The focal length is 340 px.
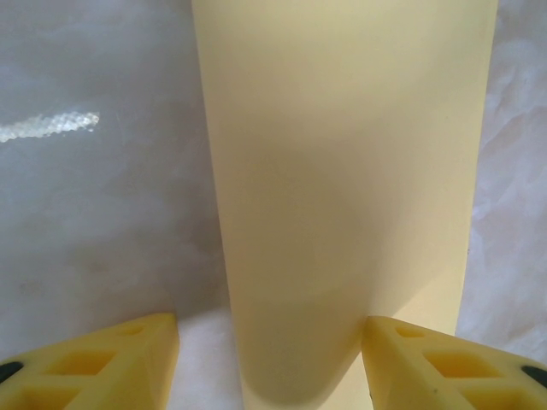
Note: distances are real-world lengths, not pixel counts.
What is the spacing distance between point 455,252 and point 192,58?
10.5 centimetres

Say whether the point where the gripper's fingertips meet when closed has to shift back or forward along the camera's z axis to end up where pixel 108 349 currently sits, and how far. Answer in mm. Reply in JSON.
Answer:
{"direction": "back", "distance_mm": 24}

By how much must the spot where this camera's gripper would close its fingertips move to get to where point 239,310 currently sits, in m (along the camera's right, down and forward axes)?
(-0.009, -0.004, 0.004)

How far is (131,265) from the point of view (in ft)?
0.281

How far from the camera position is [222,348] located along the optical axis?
0.102 meters

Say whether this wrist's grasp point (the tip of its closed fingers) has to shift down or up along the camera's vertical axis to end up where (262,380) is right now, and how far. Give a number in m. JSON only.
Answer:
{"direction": "down", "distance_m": 0.021}

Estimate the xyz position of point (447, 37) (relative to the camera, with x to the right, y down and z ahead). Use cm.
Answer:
(4.8, -4.5, 8.9)

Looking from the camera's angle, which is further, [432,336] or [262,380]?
[262,380]

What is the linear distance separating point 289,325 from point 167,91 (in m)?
0.072

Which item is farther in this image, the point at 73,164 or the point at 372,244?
the point at 372,244

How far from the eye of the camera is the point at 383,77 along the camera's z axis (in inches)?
3.37

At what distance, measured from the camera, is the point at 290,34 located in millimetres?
76

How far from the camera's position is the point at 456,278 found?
121 millimetres

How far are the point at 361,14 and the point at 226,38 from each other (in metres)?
0.033

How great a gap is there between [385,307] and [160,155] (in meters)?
0.083

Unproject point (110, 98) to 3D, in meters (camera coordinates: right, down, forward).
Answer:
(-0.034, -0.024, 0.073)

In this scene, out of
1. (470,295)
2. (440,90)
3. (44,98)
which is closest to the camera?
(44,98)

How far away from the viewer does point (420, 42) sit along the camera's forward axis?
8.6 cm

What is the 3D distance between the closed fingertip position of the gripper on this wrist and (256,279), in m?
0.015

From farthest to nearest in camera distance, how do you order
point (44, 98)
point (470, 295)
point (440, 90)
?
point (470, 295)
point (440, 90)
point (44, 98)

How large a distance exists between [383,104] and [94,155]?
2.84 inches

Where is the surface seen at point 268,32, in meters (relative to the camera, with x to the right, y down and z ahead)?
(0.000, -0.039, 0.075)

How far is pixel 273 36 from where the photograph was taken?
0.075 m

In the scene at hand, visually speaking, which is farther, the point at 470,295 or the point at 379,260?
the point at 470,295

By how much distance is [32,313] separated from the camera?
0.270 ft

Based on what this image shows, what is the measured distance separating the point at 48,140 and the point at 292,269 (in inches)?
2.64

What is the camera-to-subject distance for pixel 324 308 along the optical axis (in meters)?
0.101
